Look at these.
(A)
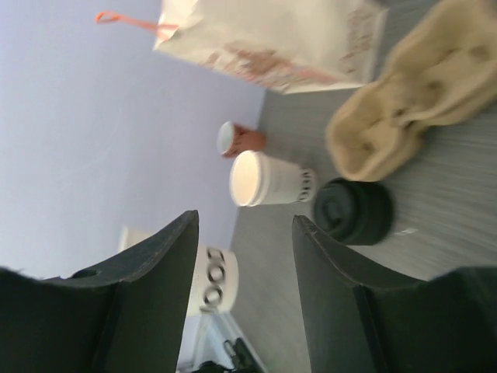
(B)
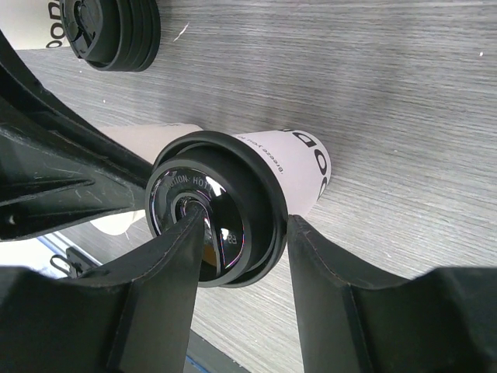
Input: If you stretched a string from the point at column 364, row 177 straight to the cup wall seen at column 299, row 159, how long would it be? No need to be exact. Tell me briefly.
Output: ~3 inches
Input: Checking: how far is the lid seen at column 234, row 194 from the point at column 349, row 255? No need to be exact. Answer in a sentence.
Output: It comes to 2 inches.
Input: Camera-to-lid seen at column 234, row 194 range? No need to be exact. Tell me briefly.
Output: Approximately 5 inches.
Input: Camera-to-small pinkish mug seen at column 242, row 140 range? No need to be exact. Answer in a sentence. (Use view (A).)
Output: It's roughly 25 inches from the lens.
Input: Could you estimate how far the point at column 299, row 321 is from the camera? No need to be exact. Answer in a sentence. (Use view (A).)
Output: It's about 21 inches away.
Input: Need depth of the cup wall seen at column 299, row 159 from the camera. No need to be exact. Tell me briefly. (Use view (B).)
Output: Depth: 7 inches.
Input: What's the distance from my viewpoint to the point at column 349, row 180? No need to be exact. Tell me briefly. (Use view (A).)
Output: 16 inches from the camera.
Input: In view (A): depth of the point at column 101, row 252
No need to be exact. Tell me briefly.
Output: 28 inches, roughly.
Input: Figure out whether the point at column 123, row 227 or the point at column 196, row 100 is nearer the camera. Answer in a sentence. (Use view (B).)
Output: The point at column 123, row 227 is closer.
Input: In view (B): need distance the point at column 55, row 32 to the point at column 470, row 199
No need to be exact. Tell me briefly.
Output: Just about 17 inches.
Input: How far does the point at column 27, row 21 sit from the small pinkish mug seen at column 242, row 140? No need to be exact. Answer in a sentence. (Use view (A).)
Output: I'd say 17 inches.
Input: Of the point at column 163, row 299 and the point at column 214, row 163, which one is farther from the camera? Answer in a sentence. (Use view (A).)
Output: I'd go with the point at column 214, row 163.
